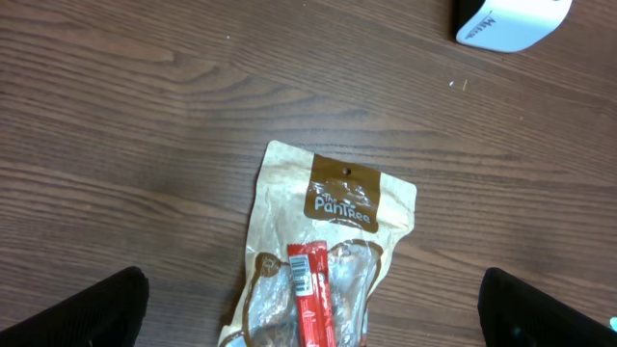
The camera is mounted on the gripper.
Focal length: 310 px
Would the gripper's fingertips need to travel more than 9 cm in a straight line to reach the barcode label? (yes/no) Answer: yes
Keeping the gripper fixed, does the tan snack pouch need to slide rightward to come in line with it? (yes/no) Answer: no
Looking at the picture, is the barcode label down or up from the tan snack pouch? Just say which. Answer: down
